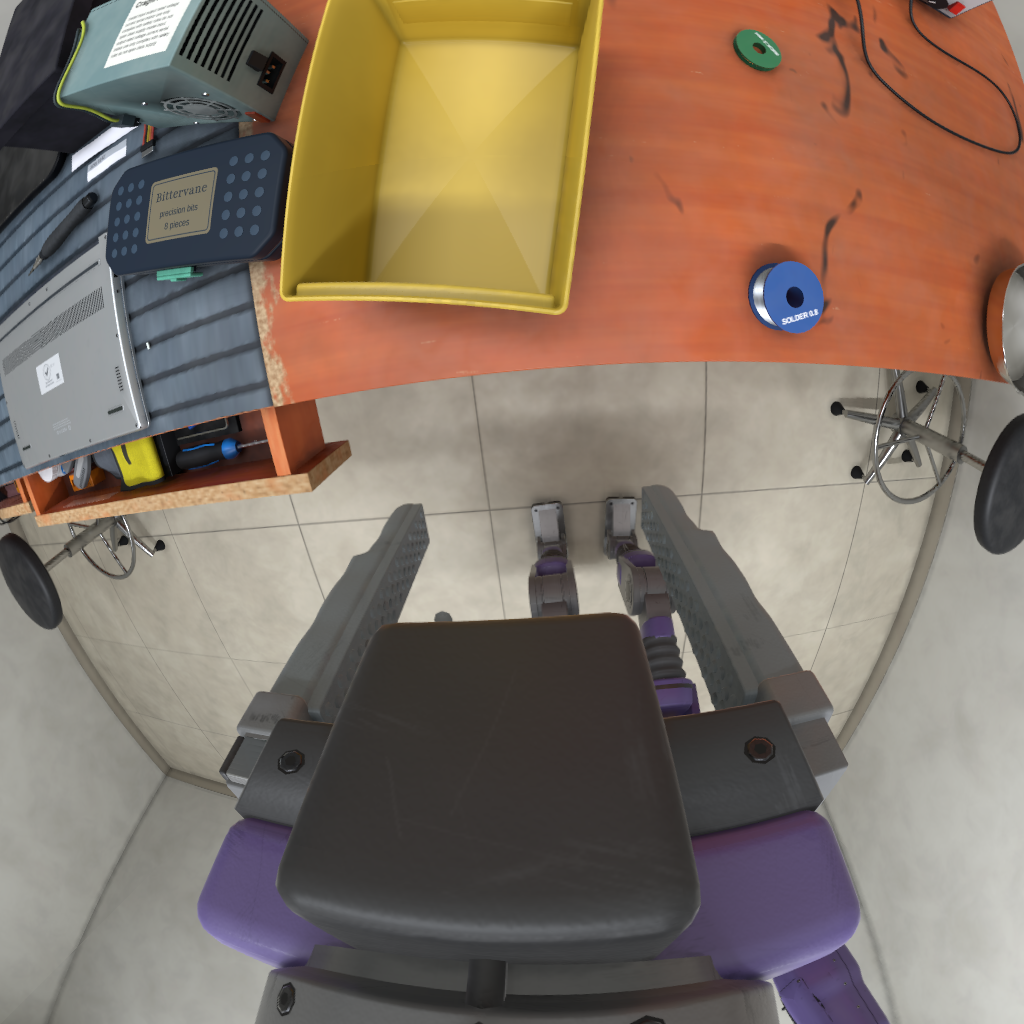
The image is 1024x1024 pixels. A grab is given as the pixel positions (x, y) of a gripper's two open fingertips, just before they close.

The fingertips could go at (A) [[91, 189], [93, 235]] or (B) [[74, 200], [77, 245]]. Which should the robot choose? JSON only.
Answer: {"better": "B", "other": "off_balance"}

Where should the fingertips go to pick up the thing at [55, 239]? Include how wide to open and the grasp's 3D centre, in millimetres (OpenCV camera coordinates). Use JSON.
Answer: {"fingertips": [[63, 214], [66, 257]], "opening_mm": 57, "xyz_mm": [-499, -308, 258]}

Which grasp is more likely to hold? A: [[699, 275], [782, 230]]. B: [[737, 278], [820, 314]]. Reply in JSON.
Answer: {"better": "B", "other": "misses"}

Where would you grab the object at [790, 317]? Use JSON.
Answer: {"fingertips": [[776, 250], [783, 342]]}

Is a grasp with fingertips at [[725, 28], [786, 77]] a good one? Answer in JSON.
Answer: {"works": true}

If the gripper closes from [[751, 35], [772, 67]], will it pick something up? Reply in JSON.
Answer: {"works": false, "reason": "too_narrow"}

